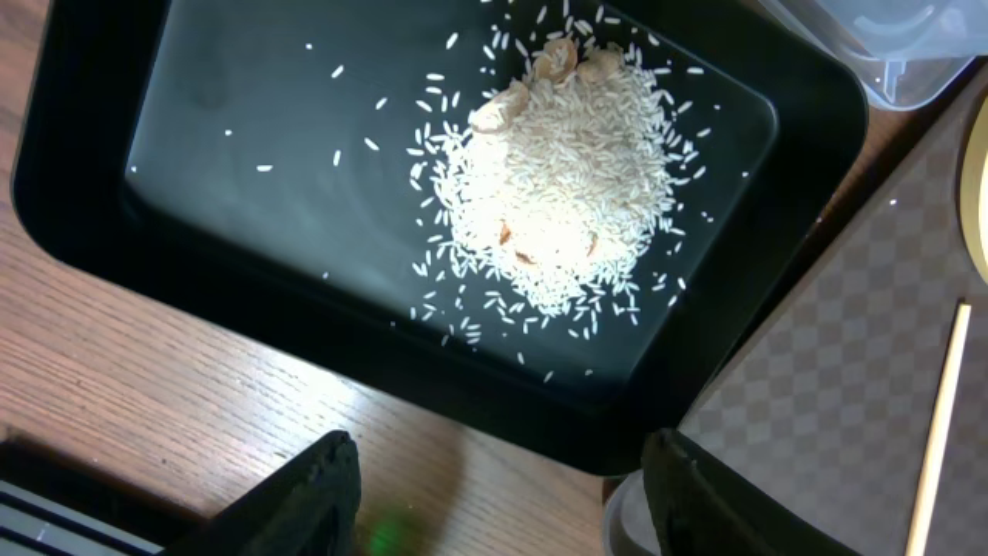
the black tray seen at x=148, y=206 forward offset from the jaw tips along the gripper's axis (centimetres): 14
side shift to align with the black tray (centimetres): 15 left
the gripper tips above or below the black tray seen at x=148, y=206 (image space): below
